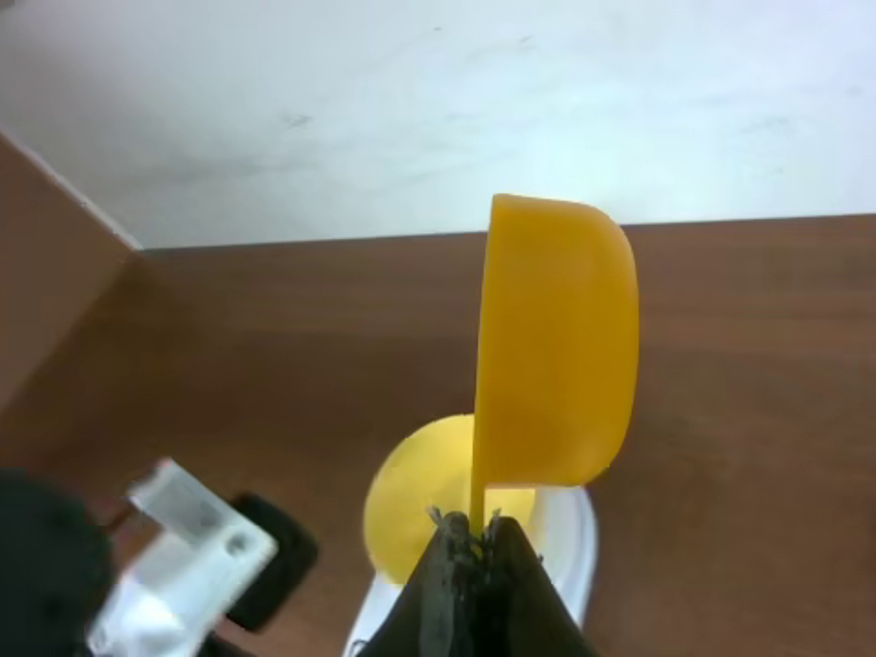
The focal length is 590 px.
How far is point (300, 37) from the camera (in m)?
0.55
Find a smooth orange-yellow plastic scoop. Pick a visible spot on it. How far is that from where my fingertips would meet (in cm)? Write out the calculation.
Where the fingertips would meet: pixel (486, 544), depth ≈ 9.5 cm
Smooth orange-yellow plastic scoop: pixel (559, 298), depth ≈ 10.1 cm
Forward = object depth − fingertip depth = 10.1 − 9.5 = 0.6 cm
Right of the fingertips ≈ 1.2 cm
Down from the fingertips ≈ -4.0 cm
Straight-line distance = √(forward² + right² + down²) = √(0.6² + 1.2² + (-4.0)²) = 4.2 cm
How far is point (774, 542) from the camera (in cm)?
36.6
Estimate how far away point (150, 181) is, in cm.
83.0
